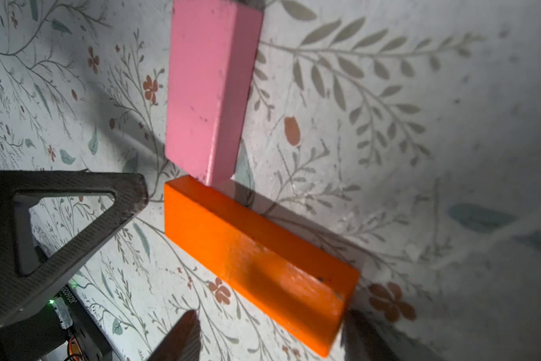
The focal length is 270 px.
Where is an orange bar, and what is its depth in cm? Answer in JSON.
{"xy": [256, 261], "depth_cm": 9.5}
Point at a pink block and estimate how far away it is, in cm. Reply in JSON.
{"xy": [209, 81], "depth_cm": 9.0}
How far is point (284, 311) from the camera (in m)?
0.09
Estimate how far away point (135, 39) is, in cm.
13.0
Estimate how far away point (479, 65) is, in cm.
6.1
